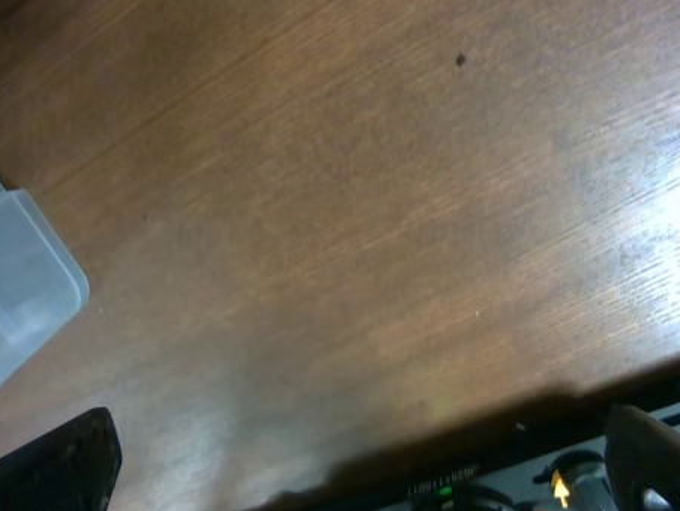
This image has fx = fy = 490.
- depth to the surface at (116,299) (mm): 288
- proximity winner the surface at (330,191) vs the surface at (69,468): surface at (69,468)
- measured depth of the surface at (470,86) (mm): 217
